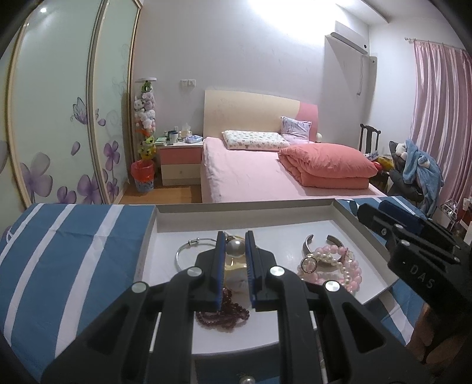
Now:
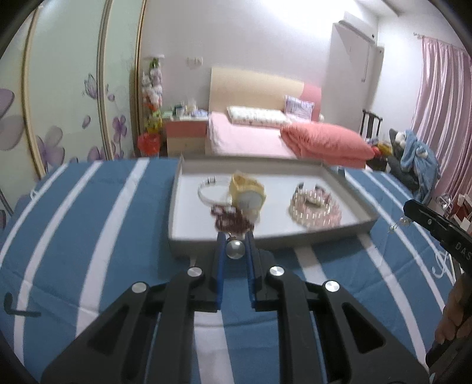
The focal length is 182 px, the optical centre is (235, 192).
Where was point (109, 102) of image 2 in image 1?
[100, 127]
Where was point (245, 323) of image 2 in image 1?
out of view
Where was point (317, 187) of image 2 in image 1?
[330, 237]
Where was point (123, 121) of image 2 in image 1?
[115, 147]
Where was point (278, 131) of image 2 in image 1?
[276, 154]
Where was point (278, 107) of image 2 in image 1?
[274, 129]
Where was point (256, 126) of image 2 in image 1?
[253, 150]
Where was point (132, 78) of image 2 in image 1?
[124, 102]
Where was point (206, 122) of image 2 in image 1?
[201, 147]
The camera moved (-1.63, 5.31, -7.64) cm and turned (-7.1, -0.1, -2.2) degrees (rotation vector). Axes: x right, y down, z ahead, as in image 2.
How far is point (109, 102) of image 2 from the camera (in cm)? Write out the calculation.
In image 1: (100, 127)
Lens distortion: too large to triangulate
Depth: about 106.9 cm
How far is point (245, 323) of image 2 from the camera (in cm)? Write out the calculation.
In image 1: out of view, so can't triangulate
Depth: about 13.8 cm
